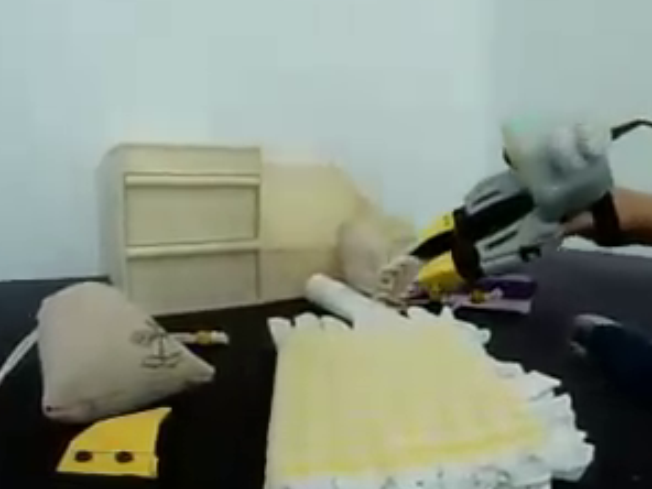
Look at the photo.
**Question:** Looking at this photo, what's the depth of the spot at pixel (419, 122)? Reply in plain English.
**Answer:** It's about 813 millimetres away.

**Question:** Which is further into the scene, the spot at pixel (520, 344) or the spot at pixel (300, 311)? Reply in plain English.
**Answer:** Farther: the spot at pixel (300, 311)

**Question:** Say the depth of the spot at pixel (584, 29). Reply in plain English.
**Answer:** Depth: 693 millimetres.

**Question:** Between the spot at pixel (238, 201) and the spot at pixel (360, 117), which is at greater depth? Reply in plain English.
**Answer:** The spot at pixel (360, 117) is further.

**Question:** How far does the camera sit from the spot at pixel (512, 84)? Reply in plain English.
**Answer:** 849 millimetres.

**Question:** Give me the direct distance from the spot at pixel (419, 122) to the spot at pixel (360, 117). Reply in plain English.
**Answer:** approx 133 millimetres

